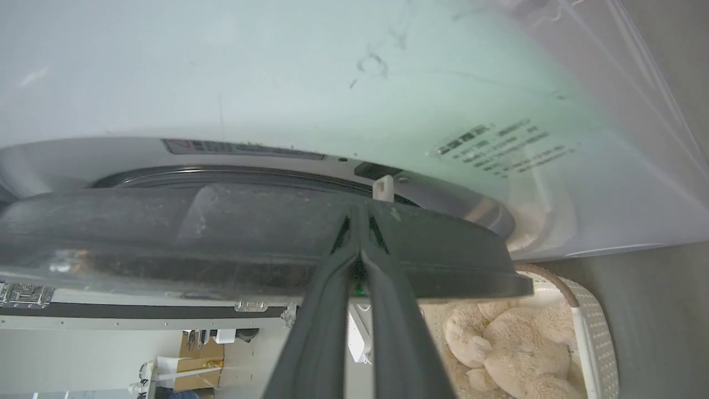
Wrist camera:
Input: how far the spot at pixel column 653, row 261 from the spot at pixel column 568, row 376
I need it in millimetres.
Output: 205
Input: How far away does the spot at pixel column 593, row 271 sit from the point where this was shot? I need it in millimetres.
Output: 423
Input: Say the depth of the spot at pixel column 653, row 322. I need it in millimetres.
Output: 355
Input: Between the spot at pixel column 609, row 281 and the spot at pixel column 463, row 324, what's the distance? I need it in millimetres.
Output: 235
Input: Along the viewing direction, how far away is the spot at pixel column 568, row 376? I need it in millimetres.
Output: 378
Input: How far is the spot at pixel column 463, row 324 from where the picture was taken? I need it in millimetres.
Output: 484
